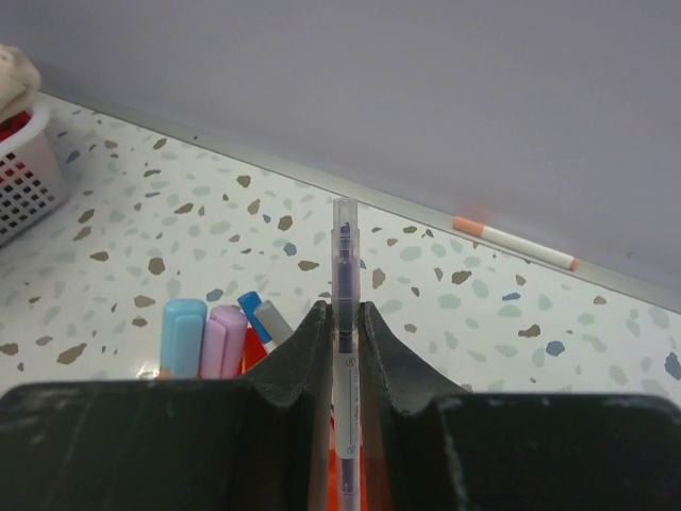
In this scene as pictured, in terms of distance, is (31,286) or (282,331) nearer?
(282,331)

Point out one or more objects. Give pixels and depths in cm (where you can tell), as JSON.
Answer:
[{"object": "thin clear pen", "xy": [343, 245]}, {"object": "orange-tipped pen", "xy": [516, 243], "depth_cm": 39.8}]

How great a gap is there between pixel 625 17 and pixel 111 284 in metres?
0.444

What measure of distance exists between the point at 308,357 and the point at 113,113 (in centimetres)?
58.0

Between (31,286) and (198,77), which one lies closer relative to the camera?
(31,286)

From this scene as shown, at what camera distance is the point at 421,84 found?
0.333 meters

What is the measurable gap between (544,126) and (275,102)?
259 mm

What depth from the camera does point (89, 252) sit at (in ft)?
1.356

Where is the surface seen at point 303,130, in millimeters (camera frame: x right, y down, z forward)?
(-48, -139, 443)

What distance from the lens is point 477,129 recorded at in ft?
1.126

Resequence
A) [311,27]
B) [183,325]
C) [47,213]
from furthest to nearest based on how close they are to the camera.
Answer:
1. [47,213]
2. [311,27]
3. [183,325]

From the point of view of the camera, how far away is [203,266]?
1.305 ft

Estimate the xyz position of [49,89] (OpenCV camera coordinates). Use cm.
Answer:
(-42.0, -24.1, 57.9)

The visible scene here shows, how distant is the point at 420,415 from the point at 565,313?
35.8 cm

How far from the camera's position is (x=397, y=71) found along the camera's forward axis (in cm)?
33.4

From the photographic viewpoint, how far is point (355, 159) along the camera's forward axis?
443 mm

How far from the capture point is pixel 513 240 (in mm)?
401

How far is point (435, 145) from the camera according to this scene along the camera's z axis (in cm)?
37.7
